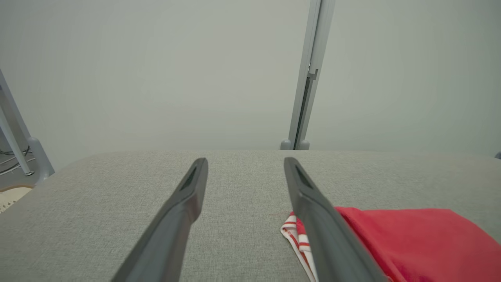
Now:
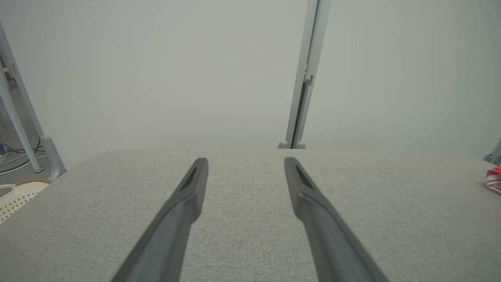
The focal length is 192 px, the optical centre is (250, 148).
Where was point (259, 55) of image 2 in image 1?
[260, 47]
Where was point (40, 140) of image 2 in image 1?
[28, 142]
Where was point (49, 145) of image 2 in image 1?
[36, 148]
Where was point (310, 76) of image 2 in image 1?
[314, 70]
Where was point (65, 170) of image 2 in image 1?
[52, 173]
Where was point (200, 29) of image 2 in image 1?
[195, 20]
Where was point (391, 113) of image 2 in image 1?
[400, 109]
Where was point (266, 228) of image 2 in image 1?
[273, 253]
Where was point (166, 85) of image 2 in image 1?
[159, 81]
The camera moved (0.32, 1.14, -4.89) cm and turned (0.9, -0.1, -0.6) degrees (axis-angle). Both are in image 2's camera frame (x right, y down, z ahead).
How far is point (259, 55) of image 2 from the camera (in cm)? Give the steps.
Match in image 1: (260, 47)
Lens distortion: small
With the camera's turn undone = (260, 47) rotated by (-0.9, 0.1, 0.6) degrees = (261, 51)
Parallax in y = 51 - 55 = -4 px, too small to triangulate
Estimated depth ~ 66.0 cm
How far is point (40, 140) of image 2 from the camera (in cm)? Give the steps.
Match in image 1: (28, 142)
Lens distortion: too large to triangulate
Estimated depth ~ 73.7 cm
